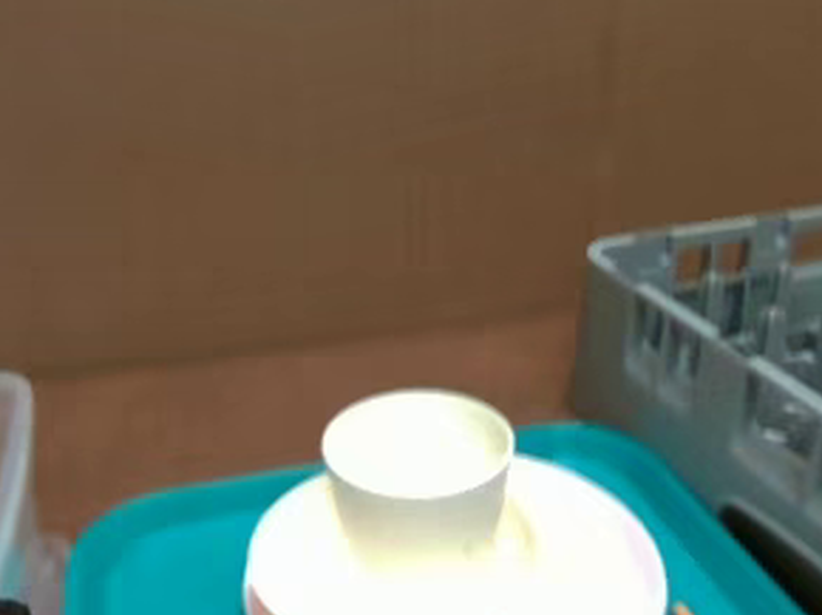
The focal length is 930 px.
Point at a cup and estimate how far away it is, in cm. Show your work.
Position in the image: (418, 446)
Edges: (332, 483), (505, 473)
Size in pixels = sqrt((505 - 332)^2 + (483 - 473)^2) = 173 px
Actual size ≈ 6.6 cm
Distance from the camera = focal length * actual size / size in pixels = 930 * 6.6 / 173 = 35.5 cm
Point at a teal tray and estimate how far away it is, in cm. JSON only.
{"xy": [160, 554], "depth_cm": 44.7}
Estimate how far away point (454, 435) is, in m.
0.384
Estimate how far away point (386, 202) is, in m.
0.634
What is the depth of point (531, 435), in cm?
52.9
